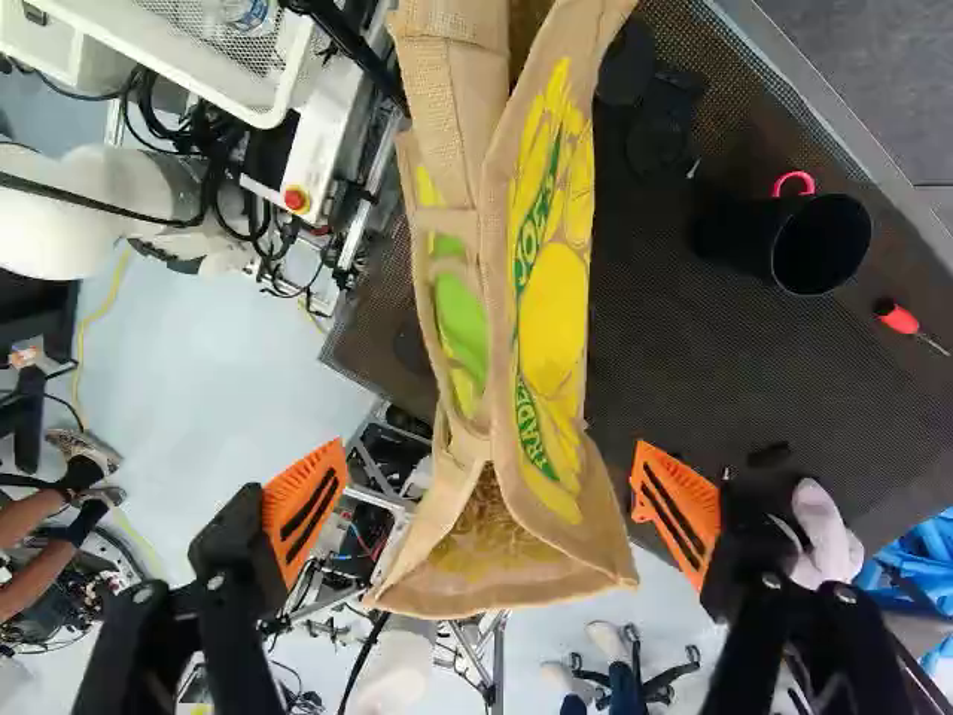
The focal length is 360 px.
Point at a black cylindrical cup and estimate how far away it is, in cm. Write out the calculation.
Position in the image: (806, 245)
Edges: (781, 198), (786, 291)
Span in the image = sqrt((786 - 781)^2 + (291 - 198)^2) = 93 px
Real span ≈ 8.5 cm
Depth = focal length * real span / span in the image = 360 * 8.5 / 93 = 32.9 cm
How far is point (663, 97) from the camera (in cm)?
39.9
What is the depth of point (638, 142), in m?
0.418
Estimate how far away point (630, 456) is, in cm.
60.9
